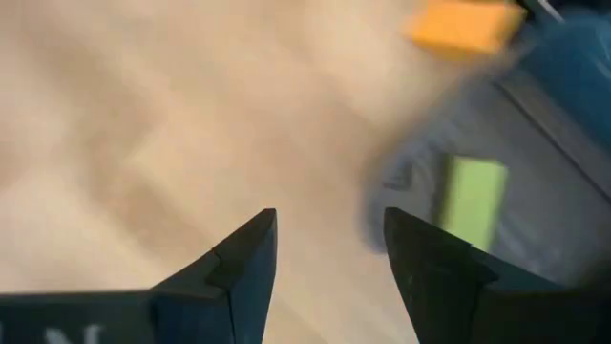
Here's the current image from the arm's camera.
closest to claw, the orange block near (x=462, y=27) or the grey tray near (x=548, y=152)	the orange block
the green block near (x=474, y=203) horizontal side vs hand	right
the green block near (x=474, y=203) forward distance from tips along the tool axis	9.3 cm
